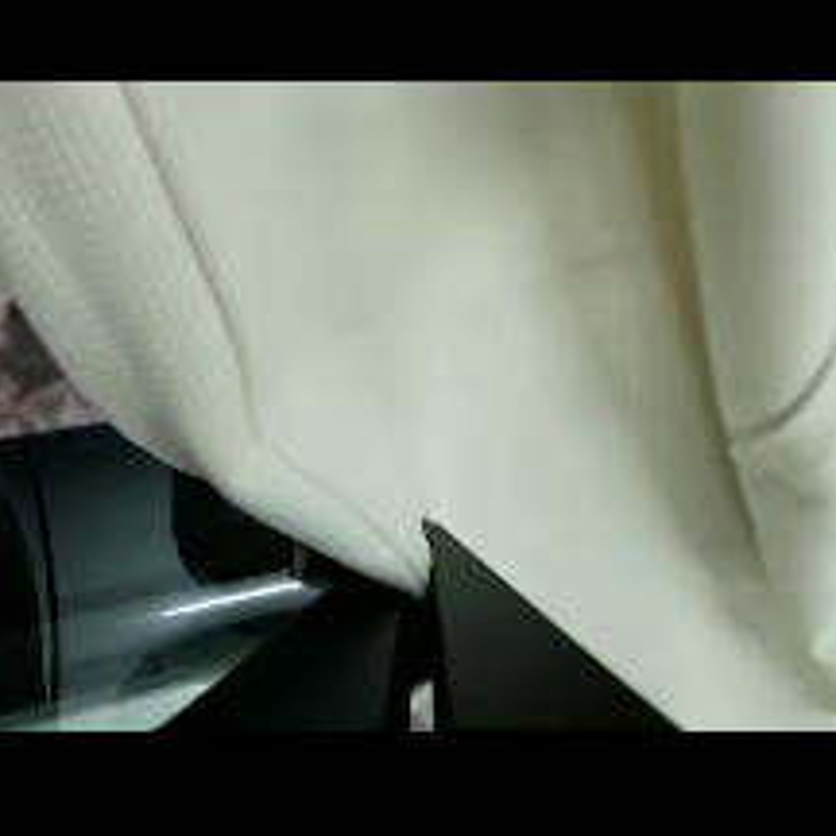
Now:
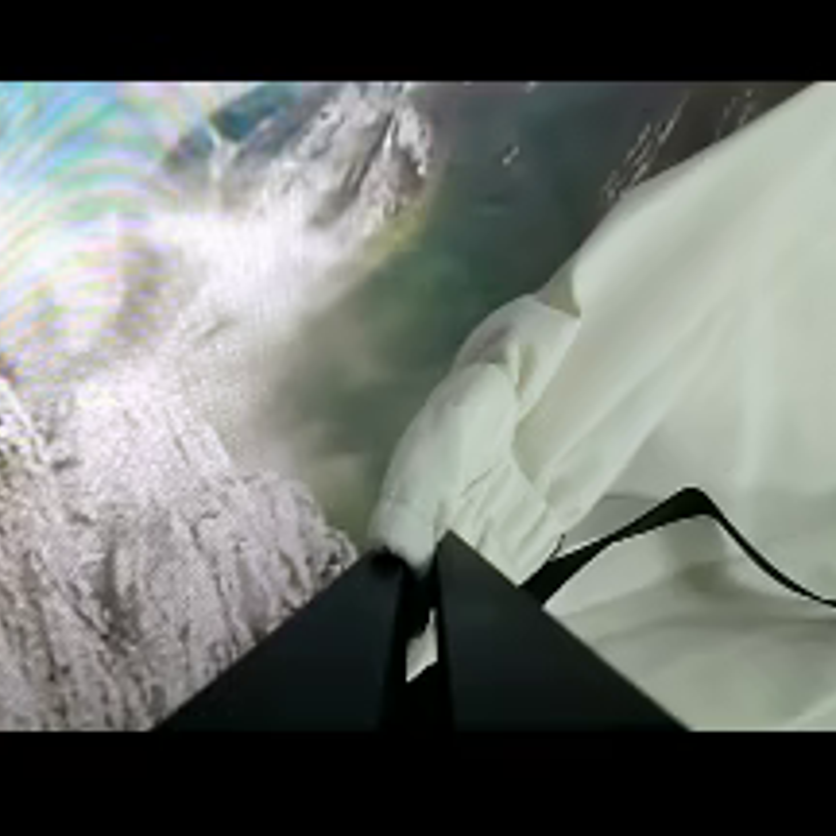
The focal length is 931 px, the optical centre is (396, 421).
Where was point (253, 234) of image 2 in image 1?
out of view
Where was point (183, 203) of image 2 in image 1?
out of view
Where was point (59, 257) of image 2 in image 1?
out of view
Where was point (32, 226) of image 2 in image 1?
out of view
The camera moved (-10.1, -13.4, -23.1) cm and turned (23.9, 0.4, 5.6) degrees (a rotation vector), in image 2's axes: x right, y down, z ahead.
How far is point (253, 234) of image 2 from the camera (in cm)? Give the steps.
In image 1: out of view, so can't triangulate
Estimated depth ≈ 23.4 cm
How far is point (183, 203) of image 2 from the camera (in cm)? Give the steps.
In image 1: out of view, so can't triangulate
Estimated depth ≈ 22.6 cm
